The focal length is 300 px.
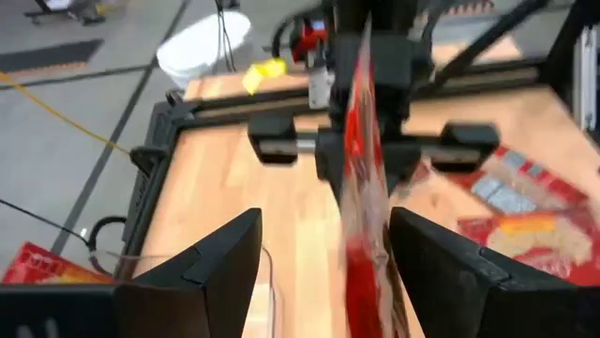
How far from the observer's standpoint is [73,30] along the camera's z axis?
10.305ft

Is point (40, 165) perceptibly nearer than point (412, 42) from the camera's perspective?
No

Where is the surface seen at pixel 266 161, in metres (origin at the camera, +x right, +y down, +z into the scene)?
(-0.032, -0.009, 0.272)

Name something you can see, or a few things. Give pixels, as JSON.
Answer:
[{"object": "bag", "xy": [361, 169]}]

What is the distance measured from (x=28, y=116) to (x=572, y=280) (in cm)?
317.6

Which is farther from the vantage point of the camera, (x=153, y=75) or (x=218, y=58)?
(x=153, y=75)

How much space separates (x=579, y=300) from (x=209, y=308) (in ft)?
0.200

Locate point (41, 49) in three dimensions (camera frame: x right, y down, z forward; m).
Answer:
(-2.581, -1.214, 2.977)

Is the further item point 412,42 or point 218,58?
point 218,58

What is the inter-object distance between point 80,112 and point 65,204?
87.5cm

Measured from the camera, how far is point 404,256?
0.096m

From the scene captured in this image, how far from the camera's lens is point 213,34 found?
1.327m

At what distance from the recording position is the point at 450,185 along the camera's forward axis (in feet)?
1.516

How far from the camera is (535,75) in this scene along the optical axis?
21.80 inches

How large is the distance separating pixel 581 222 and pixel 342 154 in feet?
1.195

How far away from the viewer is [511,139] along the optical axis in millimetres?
496

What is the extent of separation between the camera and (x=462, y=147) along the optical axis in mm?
222

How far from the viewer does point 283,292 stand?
1.347 ft
